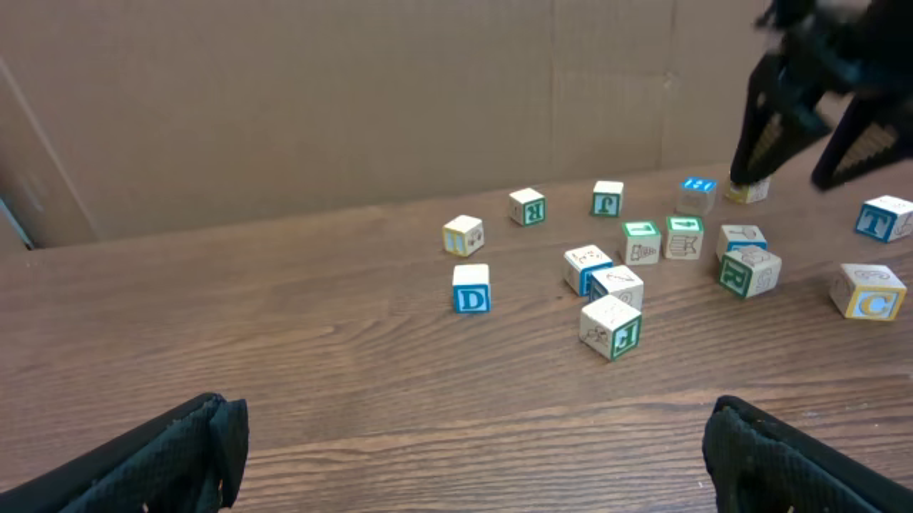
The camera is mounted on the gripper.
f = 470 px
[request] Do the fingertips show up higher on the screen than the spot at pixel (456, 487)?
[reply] yes
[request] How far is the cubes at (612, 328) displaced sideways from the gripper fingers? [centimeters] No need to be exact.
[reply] right: 11
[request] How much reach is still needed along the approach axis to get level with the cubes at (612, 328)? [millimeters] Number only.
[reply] 192
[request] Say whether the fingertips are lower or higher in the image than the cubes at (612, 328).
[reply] lower
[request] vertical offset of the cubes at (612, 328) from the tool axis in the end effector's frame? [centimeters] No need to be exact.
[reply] down: 11
